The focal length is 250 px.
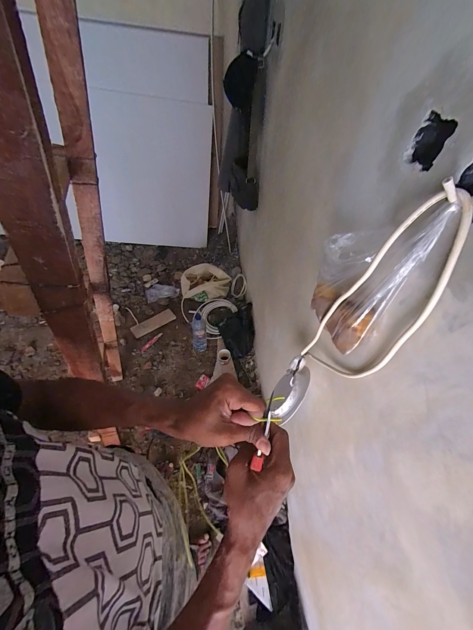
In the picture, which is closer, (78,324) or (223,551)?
(223,551)

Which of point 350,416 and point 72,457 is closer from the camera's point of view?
point 72,457

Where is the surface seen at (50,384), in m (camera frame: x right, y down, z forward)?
(-0.263, 0.098, 0.359)

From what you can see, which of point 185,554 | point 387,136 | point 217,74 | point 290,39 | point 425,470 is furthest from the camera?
point 217,74

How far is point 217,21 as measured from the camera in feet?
3.985

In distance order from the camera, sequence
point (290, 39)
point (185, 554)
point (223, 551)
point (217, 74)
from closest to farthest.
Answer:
point (223, 551), point (185, 554), point (290, 39), point (217, 74)

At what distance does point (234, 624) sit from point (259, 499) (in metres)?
1.135

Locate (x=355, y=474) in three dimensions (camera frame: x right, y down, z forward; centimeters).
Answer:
(24.5, 32.8, 52.3)

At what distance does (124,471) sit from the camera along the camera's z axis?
385 millimetres

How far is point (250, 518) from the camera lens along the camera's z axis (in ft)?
0.902

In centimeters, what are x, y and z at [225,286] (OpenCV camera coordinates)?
(-8.1, -20.3, 180.6)

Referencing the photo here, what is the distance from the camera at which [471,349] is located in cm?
28.5

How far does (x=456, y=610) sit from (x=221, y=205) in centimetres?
201.4

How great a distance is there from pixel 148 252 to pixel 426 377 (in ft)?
6.877

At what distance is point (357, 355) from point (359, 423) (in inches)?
5.41

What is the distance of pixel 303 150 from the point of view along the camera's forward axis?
104.3 cm

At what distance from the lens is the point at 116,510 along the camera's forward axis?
0.983 feet

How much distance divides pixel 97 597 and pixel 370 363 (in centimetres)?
46.4

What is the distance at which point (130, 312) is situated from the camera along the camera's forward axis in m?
1.765

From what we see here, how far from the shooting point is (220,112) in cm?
133.6

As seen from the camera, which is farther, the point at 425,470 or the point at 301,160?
the point at 301,160

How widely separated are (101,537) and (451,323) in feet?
1.517

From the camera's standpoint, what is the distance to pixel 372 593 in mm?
476
